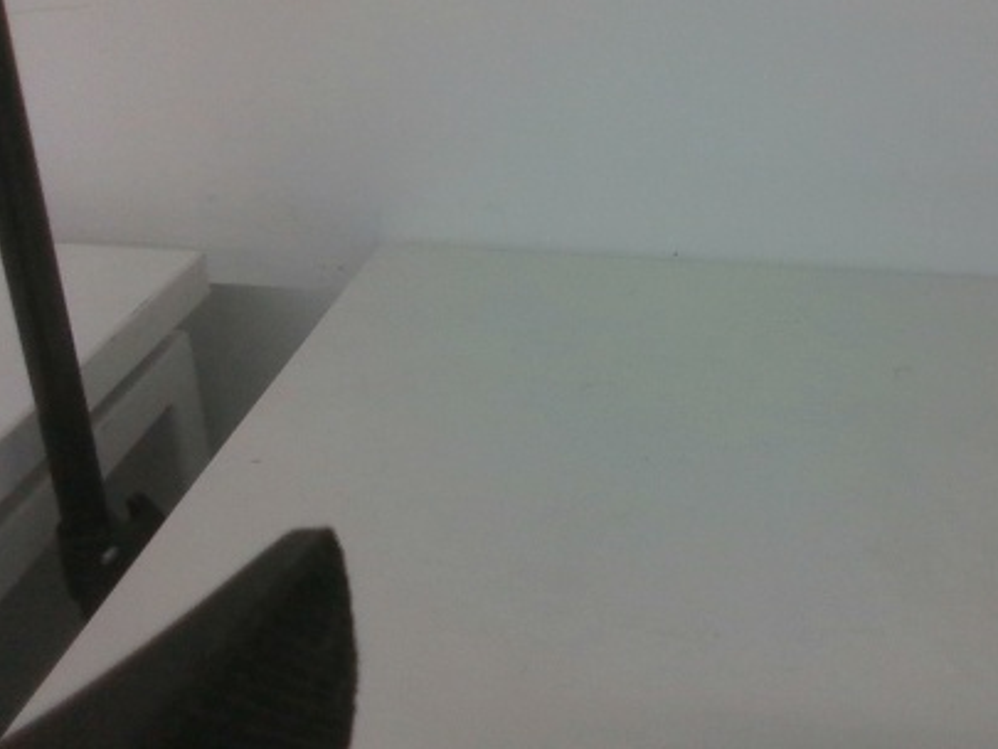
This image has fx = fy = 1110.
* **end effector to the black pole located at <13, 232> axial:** 31.1 centimeters.
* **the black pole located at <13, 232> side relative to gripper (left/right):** Left.
